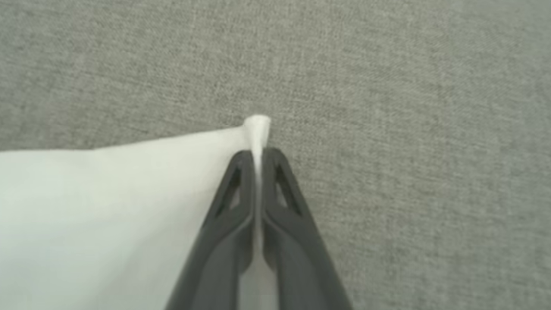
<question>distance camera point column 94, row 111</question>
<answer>101mm.</answer>
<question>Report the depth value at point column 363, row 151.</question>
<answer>113mm.</answer>
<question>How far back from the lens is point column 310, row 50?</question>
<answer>125mm.</answer>
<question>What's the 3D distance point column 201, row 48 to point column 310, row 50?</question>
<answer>36mm.</answer>
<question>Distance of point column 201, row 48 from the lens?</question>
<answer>116mm.</answer>
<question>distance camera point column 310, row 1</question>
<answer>136mm.</answer>
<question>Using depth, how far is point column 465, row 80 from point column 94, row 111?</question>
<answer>123mm.</answer>
